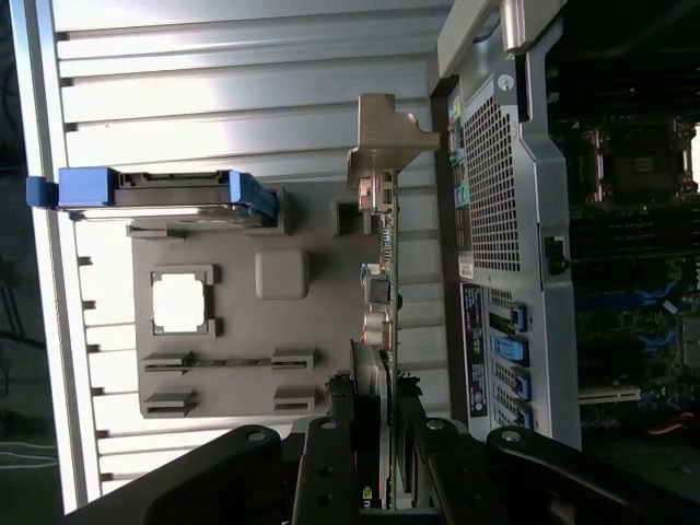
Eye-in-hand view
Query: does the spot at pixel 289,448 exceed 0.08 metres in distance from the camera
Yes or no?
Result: yes
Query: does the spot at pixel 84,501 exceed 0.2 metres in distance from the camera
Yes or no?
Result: yes
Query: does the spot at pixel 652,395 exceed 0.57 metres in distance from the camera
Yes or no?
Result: no
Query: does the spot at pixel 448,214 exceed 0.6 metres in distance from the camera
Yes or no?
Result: no
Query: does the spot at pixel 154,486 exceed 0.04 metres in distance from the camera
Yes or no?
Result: yes
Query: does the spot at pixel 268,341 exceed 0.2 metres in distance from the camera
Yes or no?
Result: yes
